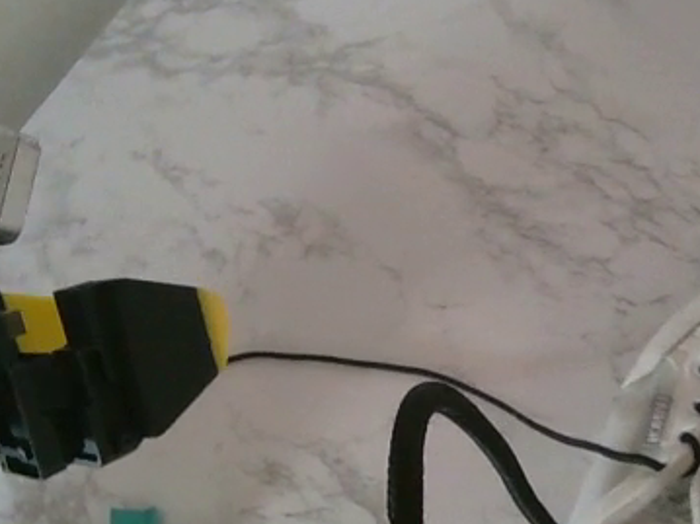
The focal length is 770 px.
1. Given 100 cm, is the spot at pixel [346, 458] nearer the camera than that?
yep
2. Given 24 cm, is the spot at pixel [369, 223] nearer the camera than that?
nope
3. Given 20 cm, is the spot at pixel [8, 367] nearer the camera than that?
nope
4. Given 30 cm, is the spot at pixel [426, 53] nearer the camera than that?
nope
5. Given 20 cm, is the spot at pixel [691, 143] nearer the camera than that?
nope
6. Given 80 cm, is the spot at pixel [117, 197] nearer the camera than that?
yep
7. Depth to the spot at pixel [98, 332], please.
I'd say 27.3 cm.
